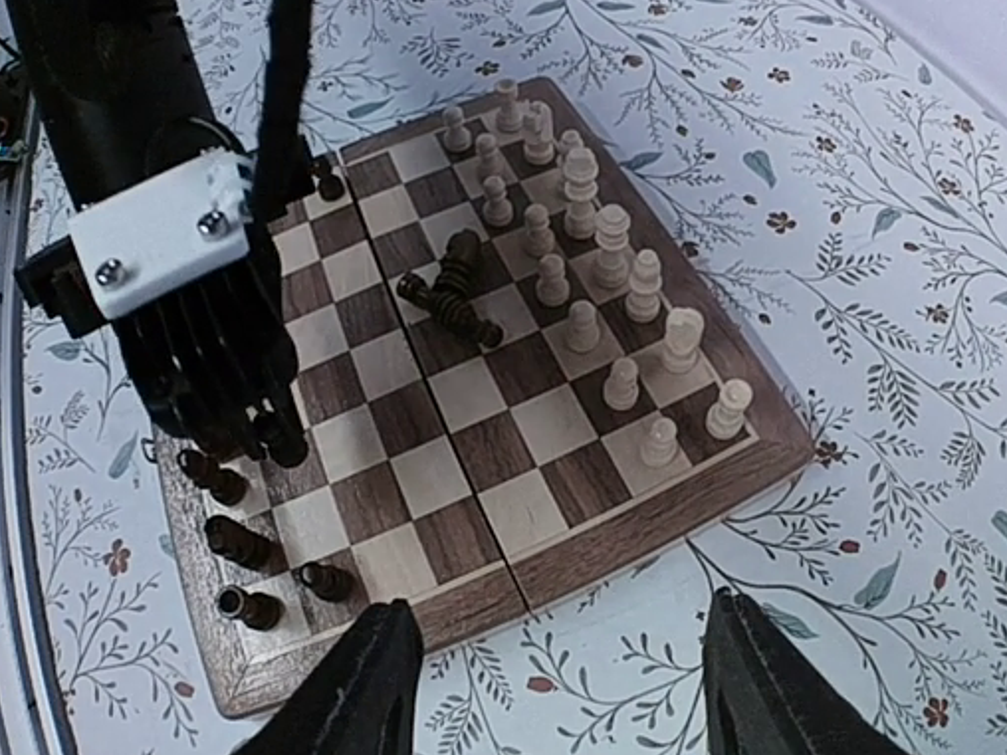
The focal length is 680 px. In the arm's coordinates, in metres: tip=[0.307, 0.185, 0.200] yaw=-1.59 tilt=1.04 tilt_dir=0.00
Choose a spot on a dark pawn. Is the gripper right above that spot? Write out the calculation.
Dark pawn: pixel (256, 611)
Spot straight below the gripper: (572, 671)
Offset right in the picture ≈ -0.125 m
Offset up in the picture ≈ 0.016 m
Picture right, in the arm's axes = (cos(yaw), sin(yaw)) = (cos(-1.59), sin(-1.59)) = (-0.019, -1.000)
Picture up, in the arm's axes = (-sin(yaw), cos(yaw)) = (1.000, -0.019)
Move = offset right · picture right + offset up · picture up = -0.125 · (-0.019, -1.000) + 0.016 · (1.000, -0.019) = (0.018, 0.125) m
New position = tip + move = (0.307, 0.185) + (0.018, 0.125) = (0.325, 0.310) m
Distance to move = √(0.018² + 0.125²) = 0.126 m
Lined up (within 0.02 m)? 0.126 ≥ 0.02, so no
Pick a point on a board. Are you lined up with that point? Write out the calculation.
Board: pixel (472, 478)
Spot straight below the gripper: (572, 671)
Offset right in the picture ≈ -0.040 m
Offset up in the picture ≈ 0.081 m
Picture right, in the arm's axes = (cos(yaw), sin(yaw)) = (cos(-1.59), sin(-1.59)) = (-0.019, -1.000)
Picture up, in the arm's axes = (-sin(yaw), cos(yaw)) = (1.000, -0.019)
Move = offset right · picture right + offset up · picture up = -0.040 · (-0.019, -1.000) + 0.081 · (1.000, -0.019) = (0.082, 0.038) m
New position = tip + move = (0.307, 0.185) + (0.082, 0.038) = (0.389, 0.223) m
Distance to move = √(0.082² + 0.038²) = 0.090 m
Lined up (within 0.02 m)? 0.090 ≥ 0.02, so no
